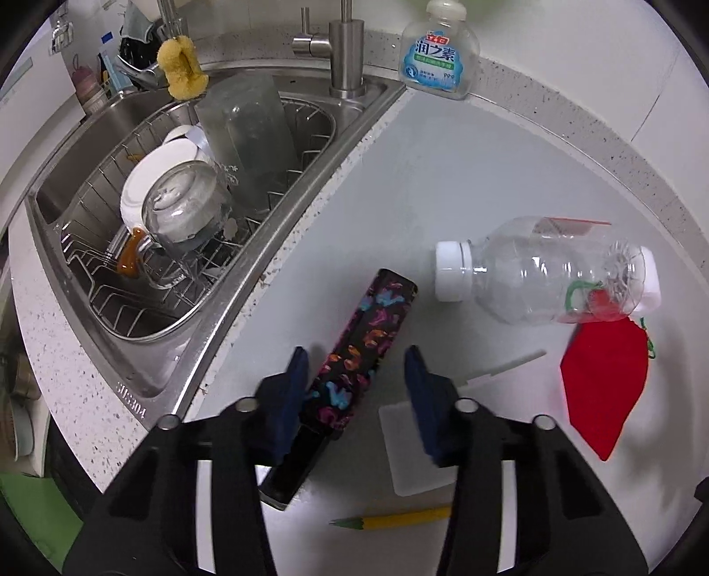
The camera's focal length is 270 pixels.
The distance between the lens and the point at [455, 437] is 66mm.
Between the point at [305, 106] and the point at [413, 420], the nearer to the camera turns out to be the point at [413, 420].
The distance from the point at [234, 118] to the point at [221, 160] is 45mm.
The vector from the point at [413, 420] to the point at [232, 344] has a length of 101mm.
